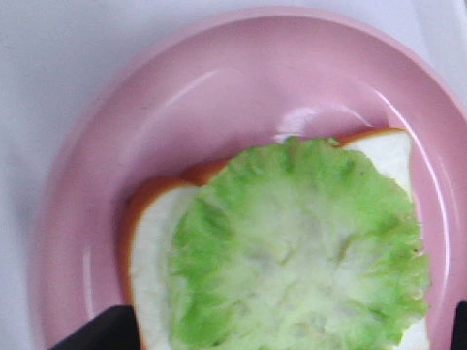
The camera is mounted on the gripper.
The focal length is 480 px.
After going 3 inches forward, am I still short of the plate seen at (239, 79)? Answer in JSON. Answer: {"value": true}
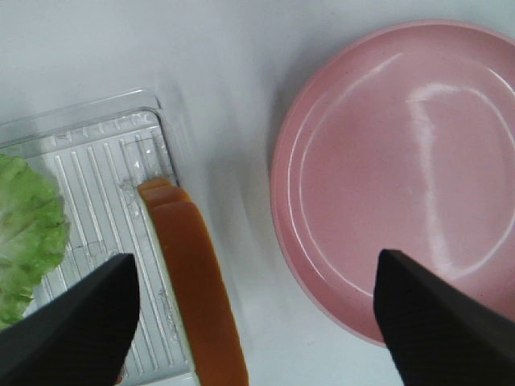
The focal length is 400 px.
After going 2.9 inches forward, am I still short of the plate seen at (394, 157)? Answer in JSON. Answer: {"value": true}
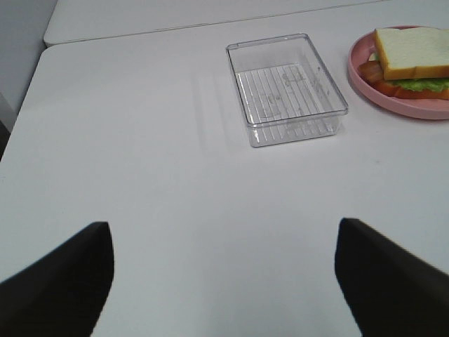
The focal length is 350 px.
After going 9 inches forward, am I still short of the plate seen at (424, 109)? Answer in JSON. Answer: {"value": true}
